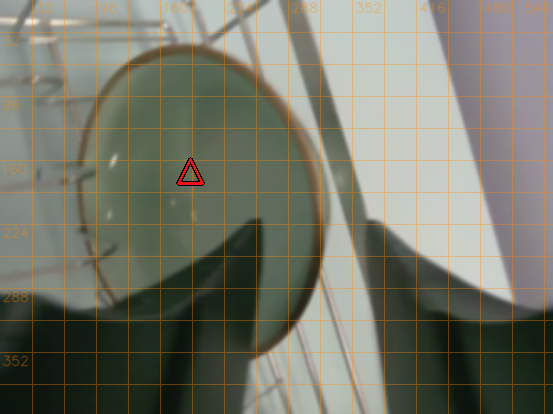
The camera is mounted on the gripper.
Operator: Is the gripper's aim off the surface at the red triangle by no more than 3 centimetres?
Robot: No
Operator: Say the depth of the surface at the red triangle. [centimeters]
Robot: 16.9 centimetres
